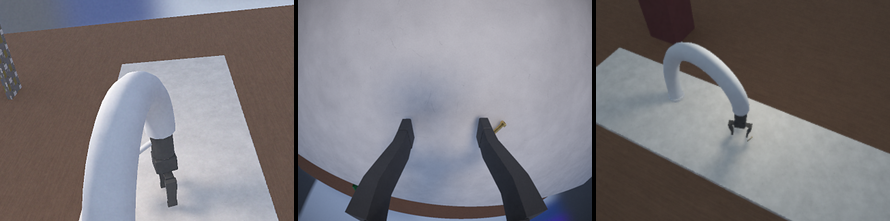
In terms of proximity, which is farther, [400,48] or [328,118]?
[328,118]

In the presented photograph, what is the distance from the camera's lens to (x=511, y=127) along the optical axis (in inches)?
5.82

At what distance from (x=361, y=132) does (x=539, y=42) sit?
0.231 m

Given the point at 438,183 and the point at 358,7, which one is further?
the point at 438,183

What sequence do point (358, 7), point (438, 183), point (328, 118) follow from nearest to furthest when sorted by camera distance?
1. point (358, 7)
2. point (328, 118)
3. point (438, 183)

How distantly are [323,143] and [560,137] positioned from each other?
0.424 m

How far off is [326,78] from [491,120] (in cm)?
20.0

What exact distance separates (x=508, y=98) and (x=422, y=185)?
0.209 metres

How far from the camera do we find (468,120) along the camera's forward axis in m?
0.142

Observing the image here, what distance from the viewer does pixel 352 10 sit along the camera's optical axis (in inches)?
3.10

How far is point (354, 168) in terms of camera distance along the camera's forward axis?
209 mm

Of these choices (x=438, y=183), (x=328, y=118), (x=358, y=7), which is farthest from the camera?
(x=438, y=183)

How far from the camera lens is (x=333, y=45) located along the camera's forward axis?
94mm

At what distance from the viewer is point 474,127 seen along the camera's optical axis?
0.484 feet

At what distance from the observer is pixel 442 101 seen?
130mm

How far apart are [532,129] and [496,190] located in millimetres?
176

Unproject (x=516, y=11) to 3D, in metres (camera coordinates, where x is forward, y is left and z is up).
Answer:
(0.082, -0.061, 0.084)

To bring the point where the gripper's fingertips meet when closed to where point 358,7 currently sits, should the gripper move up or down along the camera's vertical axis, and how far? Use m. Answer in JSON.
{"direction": "up", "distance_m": 0.111}

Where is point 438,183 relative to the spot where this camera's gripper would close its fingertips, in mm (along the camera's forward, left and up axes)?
(85, 11, -114)

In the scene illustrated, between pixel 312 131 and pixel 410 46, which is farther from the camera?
pixel 312 131

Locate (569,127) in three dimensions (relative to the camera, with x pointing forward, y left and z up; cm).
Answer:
(15.0, -20.1, -2.6)

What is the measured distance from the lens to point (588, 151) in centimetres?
20.1

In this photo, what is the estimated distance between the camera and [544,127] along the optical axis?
14.9cm

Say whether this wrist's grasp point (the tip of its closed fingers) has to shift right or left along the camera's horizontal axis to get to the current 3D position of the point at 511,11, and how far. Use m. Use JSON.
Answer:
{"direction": "right", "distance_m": 0.056}

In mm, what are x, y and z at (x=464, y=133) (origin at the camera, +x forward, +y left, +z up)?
(152, -22, -26)

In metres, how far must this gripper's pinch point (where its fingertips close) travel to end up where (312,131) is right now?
0.251

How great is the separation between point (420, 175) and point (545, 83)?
22.1 centimetres
